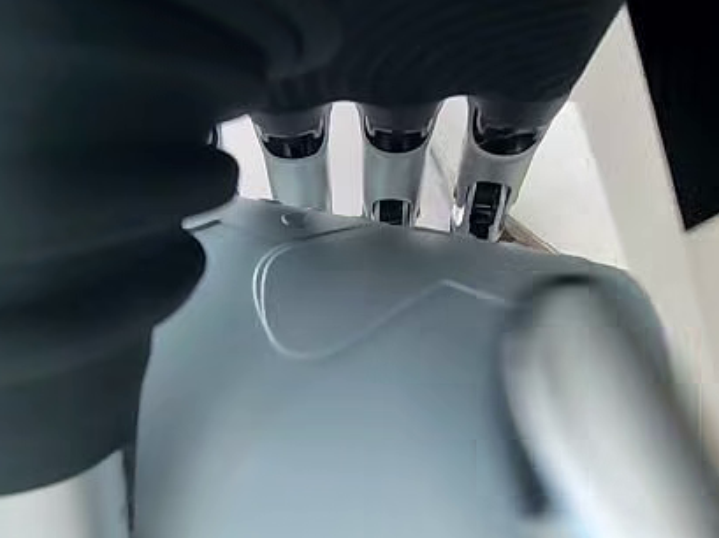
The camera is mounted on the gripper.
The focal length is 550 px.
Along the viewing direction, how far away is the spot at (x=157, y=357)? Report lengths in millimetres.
91 millimeters
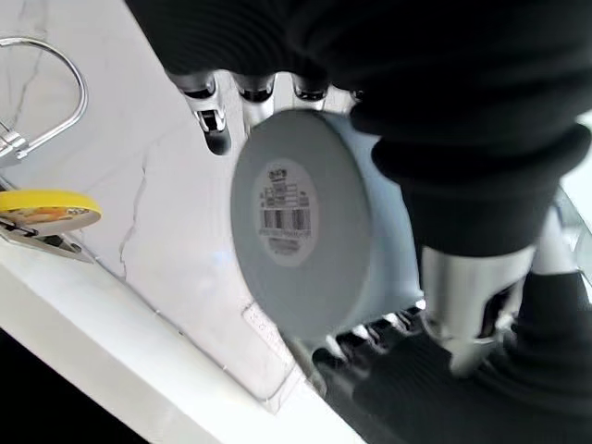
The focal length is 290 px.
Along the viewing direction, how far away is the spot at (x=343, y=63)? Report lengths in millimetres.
53 millimeters
